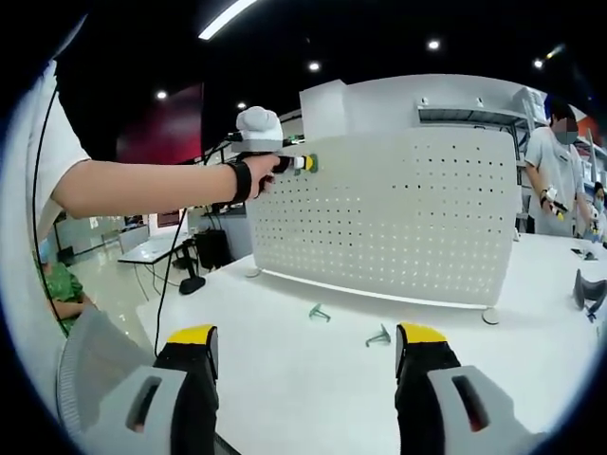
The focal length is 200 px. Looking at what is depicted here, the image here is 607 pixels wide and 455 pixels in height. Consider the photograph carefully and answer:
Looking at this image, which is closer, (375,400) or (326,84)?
(375,400)

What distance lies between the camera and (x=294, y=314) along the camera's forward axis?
0.418 meters

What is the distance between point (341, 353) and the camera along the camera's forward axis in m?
0.292

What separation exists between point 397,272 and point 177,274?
307.2 centimetres

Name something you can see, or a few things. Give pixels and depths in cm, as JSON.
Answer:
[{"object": "white table", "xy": [313, 379], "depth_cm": 24.4}]

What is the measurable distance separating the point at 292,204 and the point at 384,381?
0.439 meters

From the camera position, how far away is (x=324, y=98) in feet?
7.970

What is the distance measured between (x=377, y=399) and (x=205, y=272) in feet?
9.761

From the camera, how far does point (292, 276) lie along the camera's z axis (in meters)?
0.581

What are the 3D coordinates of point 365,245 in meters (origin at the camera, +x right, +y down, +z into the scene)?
(0.129, 0.023, 0.427)

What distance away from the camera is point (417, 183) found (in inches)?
12.95

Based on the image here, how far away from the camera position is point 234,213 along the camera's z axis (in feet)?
8.195

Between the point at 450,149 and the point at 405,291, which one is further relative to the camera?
the point at 405,291

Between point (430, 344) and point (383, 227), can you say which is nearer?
point (430, 344)

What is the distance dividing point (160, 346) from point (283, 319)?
0.948ft

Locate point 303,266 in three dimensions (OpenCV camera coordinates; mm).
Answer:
(-10, 90, 549)

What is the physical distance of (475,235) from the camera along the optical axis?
0.929ft

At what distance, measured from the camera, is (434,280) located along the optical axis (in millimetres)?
354
